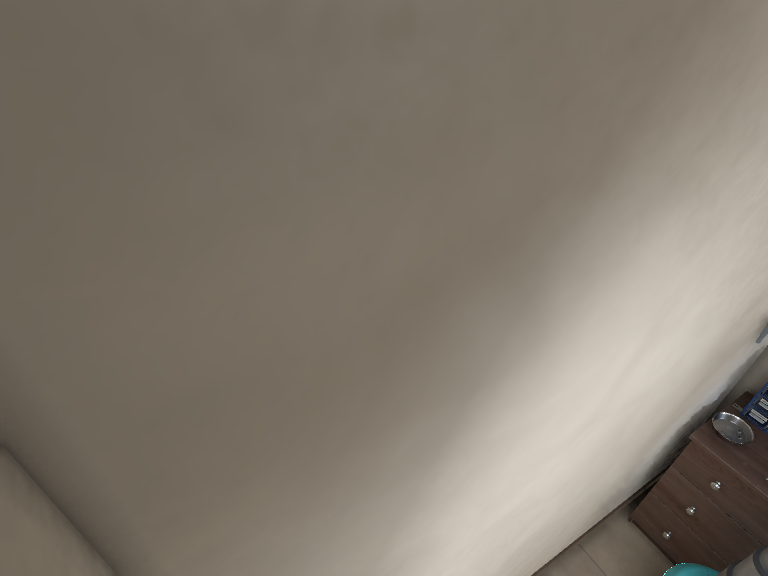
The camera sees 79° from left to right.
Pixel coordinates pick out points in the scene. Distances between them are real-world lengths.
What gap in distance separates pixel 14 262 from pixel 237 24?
0.184m

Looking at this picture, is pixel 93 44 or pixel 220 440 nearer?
pixel 93 44

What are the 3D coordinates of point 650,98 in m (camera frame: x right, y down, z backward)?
(0.289, -0.206, -0.509)

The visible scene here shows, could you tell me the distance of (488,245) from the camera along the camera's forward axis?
0.504 metres

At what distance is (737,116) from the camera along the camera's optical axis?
644 mm

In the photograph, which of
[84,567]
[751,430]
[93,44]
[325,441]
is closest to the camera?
[93,44]

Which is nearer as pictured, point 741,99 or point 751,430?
point 741,99

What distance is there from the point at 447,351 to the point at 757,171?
25.93 inches

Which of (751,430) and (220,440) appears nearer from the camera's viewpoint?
(220,440)

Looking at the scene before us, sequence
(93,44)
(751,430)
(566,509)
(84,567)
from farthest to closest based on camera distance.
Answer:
(751,430), (566,509), (84,567), (93,44)

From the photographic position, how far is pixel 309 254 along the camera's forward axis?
0.379m

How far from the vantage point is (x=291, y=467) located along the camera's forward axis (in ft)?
1.793

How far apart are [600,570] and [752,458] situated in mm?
901

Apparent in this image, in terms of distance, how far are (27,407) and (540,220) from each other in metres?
0.496

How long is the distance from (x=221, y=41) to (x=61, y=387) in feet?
0.839

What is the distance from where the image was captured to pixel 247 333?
392 millimetres

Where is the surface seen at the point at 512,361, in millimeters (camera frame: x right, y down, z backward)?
(194, 111, -708)

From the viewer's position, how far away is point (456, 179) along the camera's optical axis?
1.379ft

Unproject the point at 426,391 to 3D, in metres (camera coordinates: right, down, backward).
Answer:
(0.056, 0.136, -0.617)

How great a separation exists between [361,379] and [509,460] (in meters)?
0.604

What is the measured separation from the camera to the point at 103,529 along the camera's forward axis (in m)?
0.435

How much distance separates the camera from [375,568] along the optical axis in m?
0.918

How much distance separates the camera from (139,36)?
238 mm
